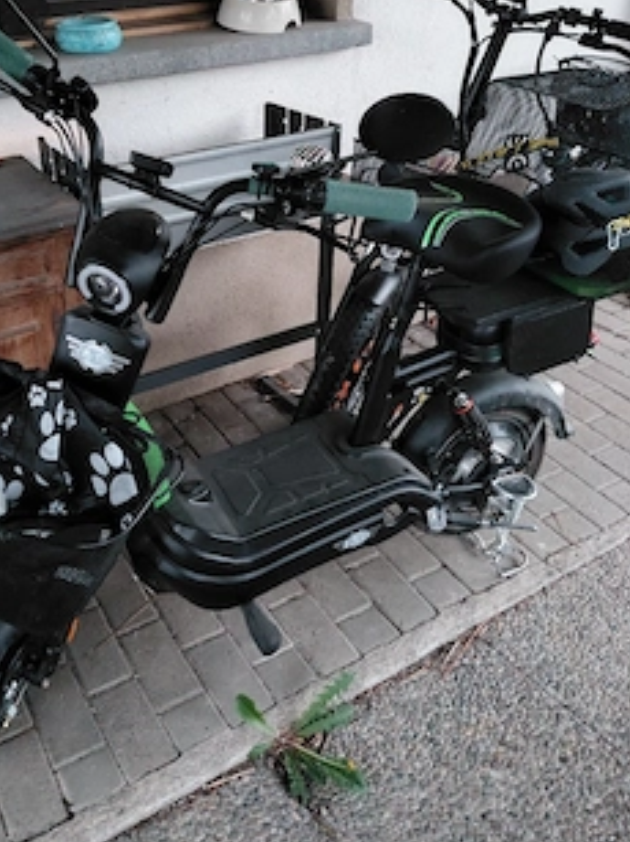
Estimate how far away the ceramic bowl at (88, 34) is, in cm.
181.8
